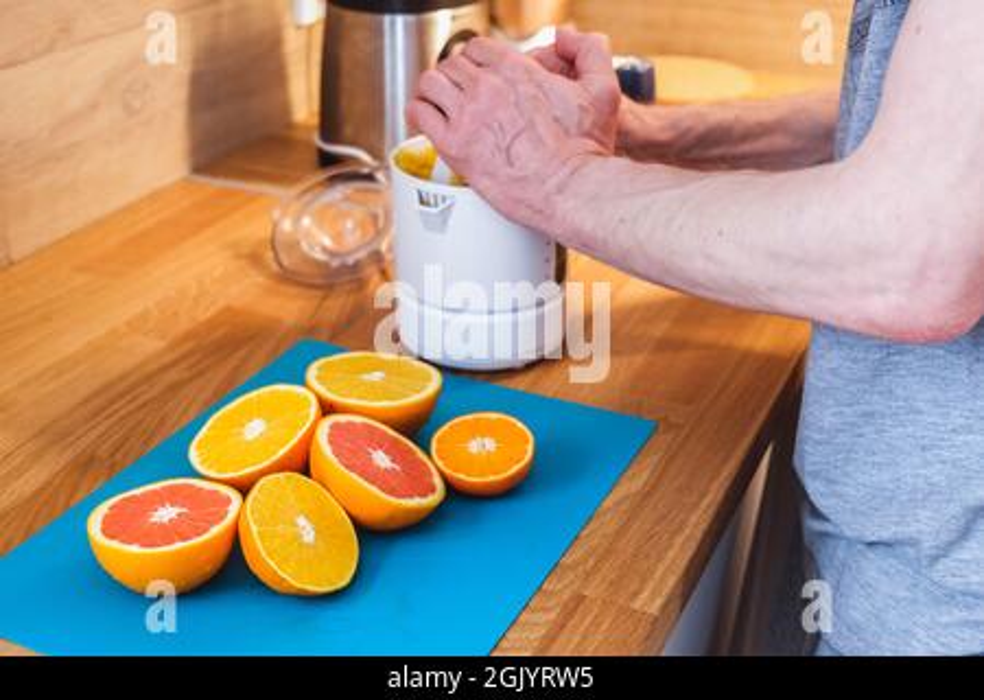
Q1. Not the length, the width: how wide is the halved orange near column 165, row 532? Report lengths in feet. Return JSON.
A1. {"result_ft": 0.3}

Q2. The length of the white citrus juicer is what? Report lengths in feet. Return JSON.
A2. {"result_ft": 0.6}

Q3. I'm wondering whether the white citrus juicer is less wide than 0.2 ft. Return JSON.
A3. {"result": false}

